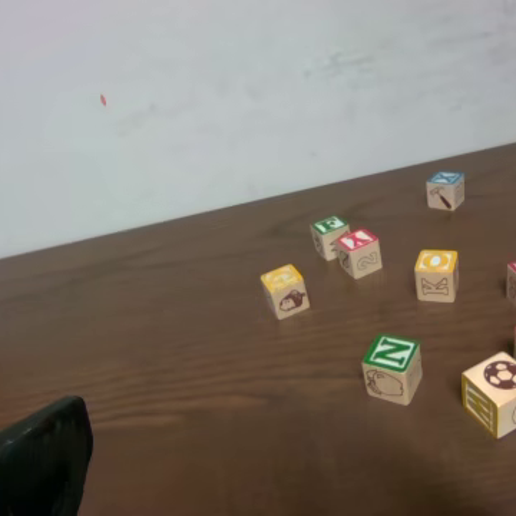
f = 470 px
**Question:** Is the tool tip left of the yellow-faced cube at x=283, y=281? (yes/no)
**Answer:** no

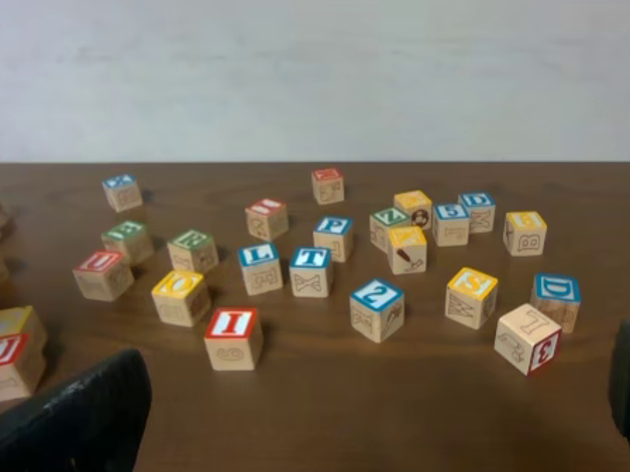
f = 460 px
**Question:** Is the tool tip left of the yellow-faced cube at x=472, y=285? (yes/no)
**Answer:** yes

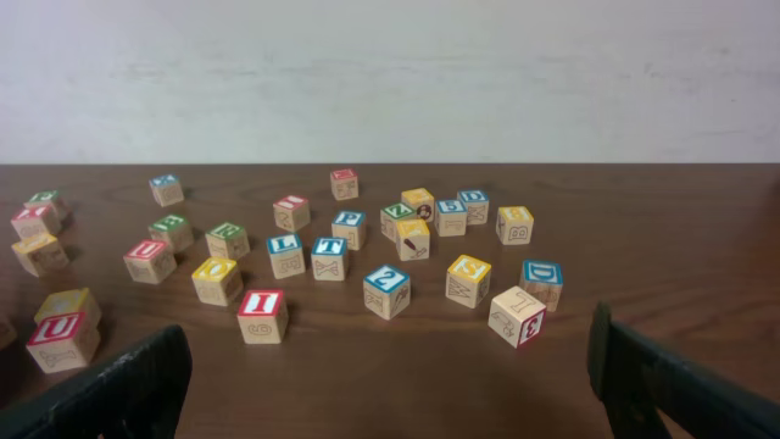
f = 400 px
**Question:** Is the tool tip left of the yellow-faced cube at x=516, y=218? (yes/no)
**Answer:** yes

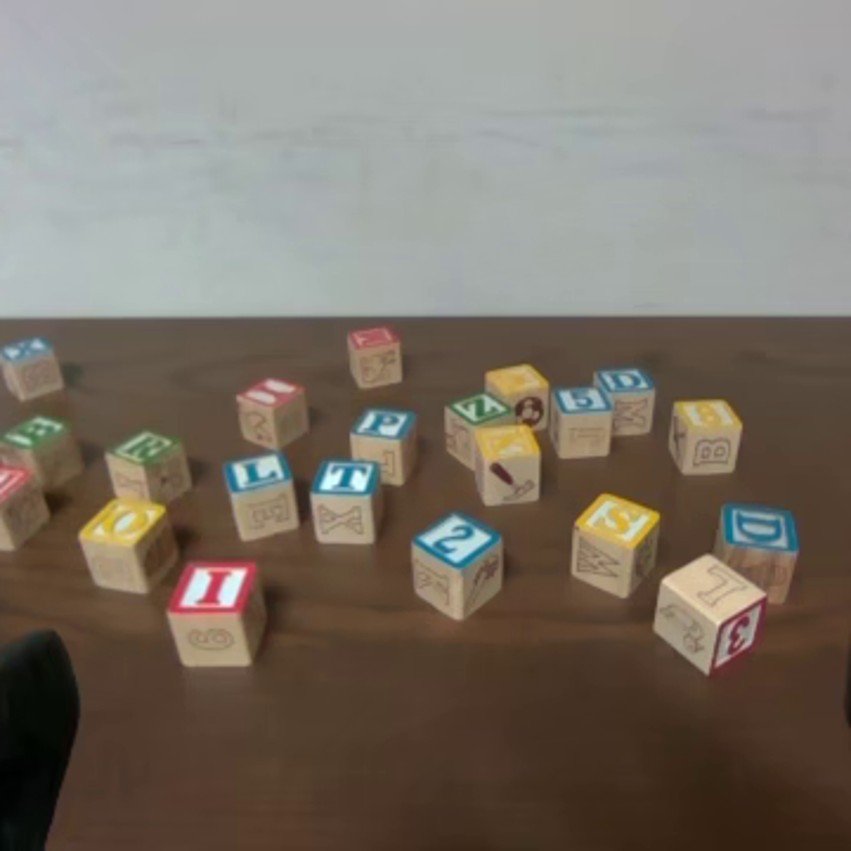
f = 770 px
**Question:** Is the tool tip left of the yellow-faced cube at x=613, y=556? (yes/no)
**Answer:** yes

